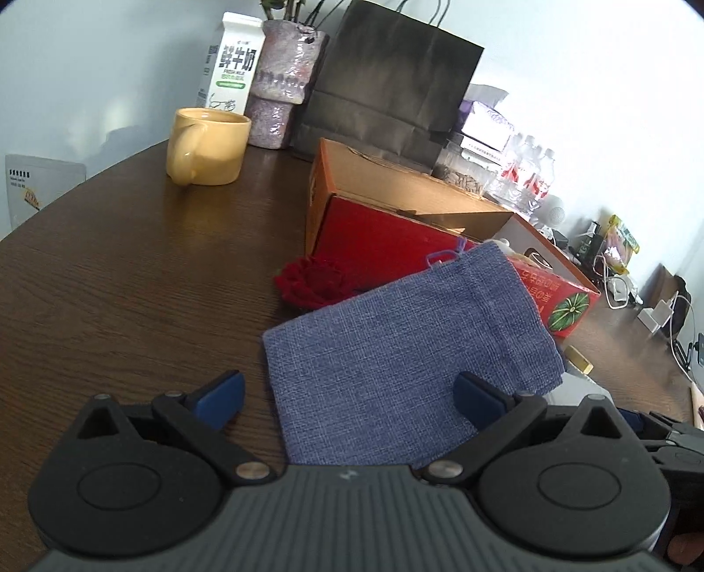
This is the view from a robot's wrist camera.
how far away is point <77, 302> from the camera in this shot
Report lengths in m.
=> 0.151 m
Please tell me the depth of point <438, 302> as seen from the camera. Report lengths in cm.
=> 16.2 cm
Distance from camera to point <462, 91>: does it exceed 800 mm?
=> No
